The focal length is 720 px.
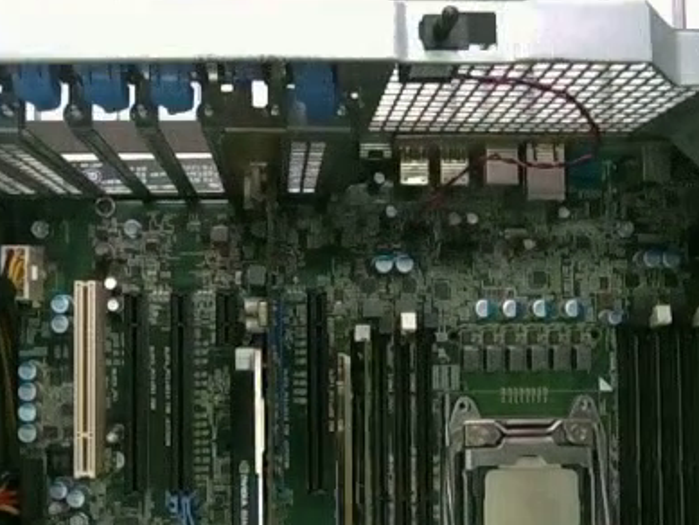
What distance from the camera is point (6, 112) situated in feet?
0.695

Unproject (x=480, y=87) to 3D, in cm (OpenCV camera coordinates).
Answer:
(4.4, -5.9, 24.8)

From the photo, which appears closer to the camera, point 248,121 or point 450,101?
point 248,121

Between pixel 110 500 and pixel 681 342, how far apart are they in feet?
0.891

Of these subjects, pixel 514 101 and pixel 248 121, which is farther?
pixel 514 101

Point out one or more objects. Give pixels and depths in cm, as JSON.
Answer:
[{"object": "CPU socket", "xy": [532, 511], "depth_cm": 31.7}, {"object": "motherboard", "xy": [541, 342], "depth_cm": 33.3}]

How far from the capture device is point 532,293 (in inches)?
13.22

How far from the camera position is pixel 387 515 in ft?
1.038

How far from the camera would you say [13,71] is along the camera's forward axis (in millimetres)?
202

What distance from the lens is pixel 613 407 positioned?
0.334 metres

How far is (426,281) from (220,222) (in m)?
0.099

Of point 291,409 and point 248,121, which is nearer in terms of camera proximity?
point 248,121

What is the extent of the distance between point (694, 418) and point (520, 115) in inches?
6.62

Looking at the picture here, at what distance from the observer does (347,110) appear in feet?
0.736

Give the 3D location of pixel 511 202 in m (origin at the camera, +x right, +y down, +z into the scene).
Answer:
(0.075, -0.028, 0.340)

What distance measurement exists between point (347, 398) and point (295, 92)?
0.156 m

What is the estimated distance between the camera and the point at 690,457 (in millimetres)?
333

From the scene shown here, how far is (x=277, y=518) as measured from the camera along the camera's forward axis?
1.028ft
